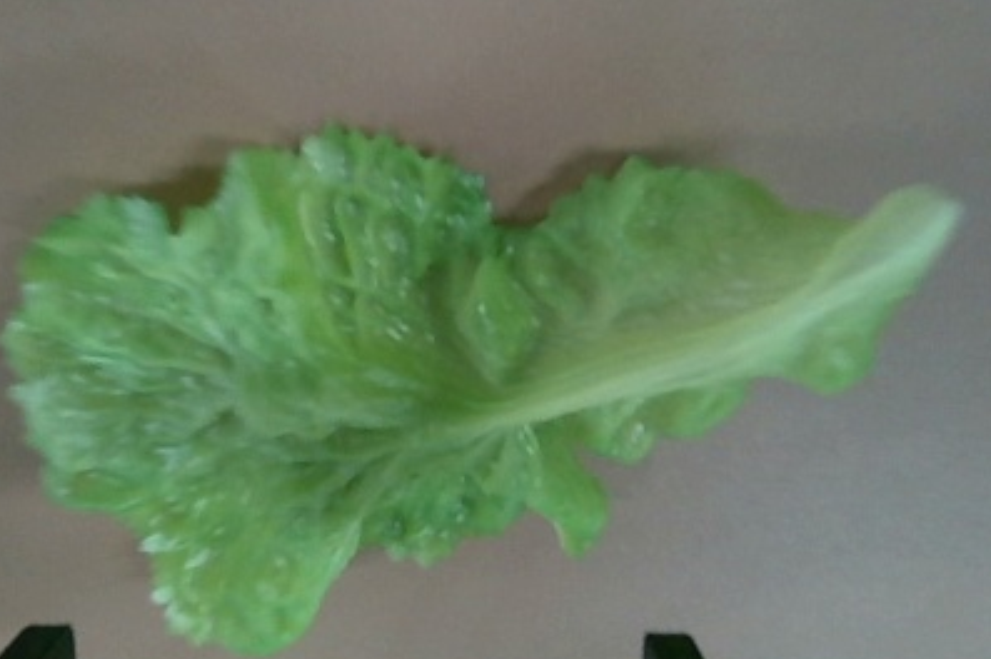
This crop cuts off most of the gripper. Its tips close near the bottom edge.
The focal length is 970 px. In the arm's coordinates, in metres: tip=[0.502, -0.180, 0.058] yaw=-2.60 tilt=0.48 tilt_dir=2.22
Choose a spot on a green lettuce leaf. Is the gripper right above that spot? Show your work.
Green lettuce leaf: pixel (328, 370)
Where the gripper would land: (364, 479)
Offset right in the image ≈ -0.006 m
Offset up in the image ≈ 0.027 m
Image right, in the arm's axes = (cos(yaw), sin(yaw)) = (cos(-2.60), sin(-2.60)) = (-0.857, -0.516)
Image up, in the arm's axes = (-sin(yaw), cos(yaw)) = (0.516, -0.857)
Move = offset right × image right + offset up × image up = -0.006 × (-0.857, -0.516) + 0.027 × (0.516, -0.857) = (0.019, -0.020) m
Goal = tip + move = (0.502, -0.180) + (0.019, -0.020) = (0.521, -0.200) m
Distance to move = √(0.019² + (-0.020)²) = 0.028 m
Lined up (within 0.02 m)? 0.028 ≥ 0.02, so no
